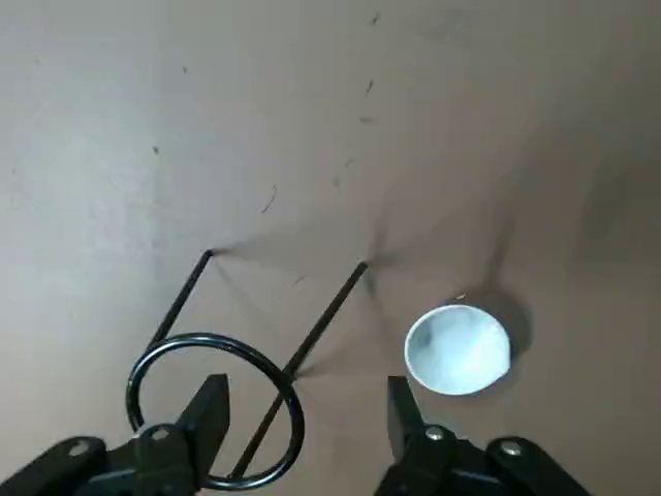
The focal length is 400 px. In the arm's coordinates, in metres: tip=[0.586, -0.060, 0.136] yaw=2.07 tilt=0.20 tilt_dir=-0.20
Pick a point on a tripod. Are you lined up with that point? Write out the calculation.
Tripod: pixel (222, 398)
Where the gripper would land: (344, 279)
Offset right in the picture ≈ -0.026 m
Offset up in the picture ≈ 0.009 m, after correcting for the viewing angle (in raw pixels, the point is below the landing spot)
Picture right, in the arm's axes = (cos(yaw), sin(yaw)) = (cos(2.07), sin(2.07)) = (-0.479, 0.878)
Picture up, in the arm's axes = (-sin(yaw), cos(yaw)) = (-0.878, -0.479)
Move = offset right × picture right + offset up × picture up = -0.026 × (-0.479, 0.878) + 0.009 × (-0.878, -0.479) = (0.005, -0.027) m
New position = tip + move = (0.586, -0.060) + (0.005, -0.027) = (0.591, -0.087) m
Length of the move = √(0.005² + (-0.027)²) = 0.027 m
Lined up (within 0.02 m)? 0.027 ≥ 0.02, so no
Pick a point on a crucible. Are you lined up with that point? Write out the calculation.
Crucible: pixel (459, 348)
Where the gripper would land: (344, 279)
Offset right in the picture ≈ 0.080 m
Offset up in the picture ≈ -0.044 m
Picture right, in the arm's axes = (cos(yaw), sin(yaw)) = (cos(2.07), sin(2.07)) = (-0.479, 0.878)
Picture up, in the arm's axes = (-sin(yaw), cos(yaw)) = (-0.878, -0.479)
Move = offset right × picture right + offset up × picture up = 0.080 × (-0.479, 0.878) + (-0.044) × (-0.878, -0.479) = (0.000, 0.091) m
New position = tip + move = (0.586, -0.060) + (0.000, 0.091) = (0.586, 0.031) m
Length of the move = √(0.000² + 0.091²) = 0.091 m
Lined up (within 0.02 m)? 0.091 ≥ 0.02, so no
